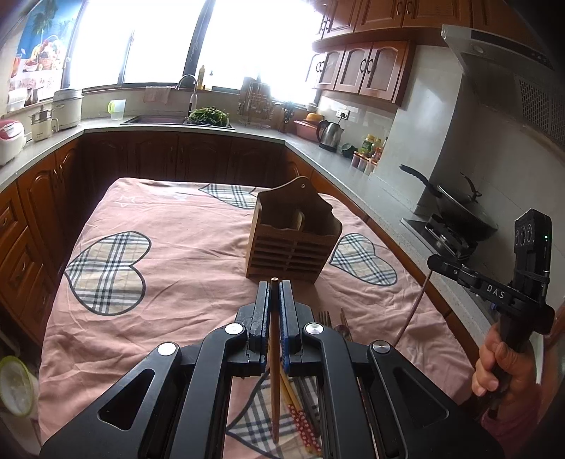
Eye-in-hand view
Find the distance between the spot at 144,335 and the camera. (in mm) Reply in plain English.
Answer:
242 millimeters, roughly.
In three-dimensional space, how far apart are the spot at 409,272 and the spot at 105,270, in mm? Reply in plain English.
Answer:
Roughly 758 millimeters in a straight line.
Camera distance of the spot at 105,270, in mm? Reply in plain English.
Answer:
Depth: 302 millimeters.
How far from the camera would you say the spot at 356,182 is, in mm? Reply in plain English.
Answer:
Close to 970 millimeters.
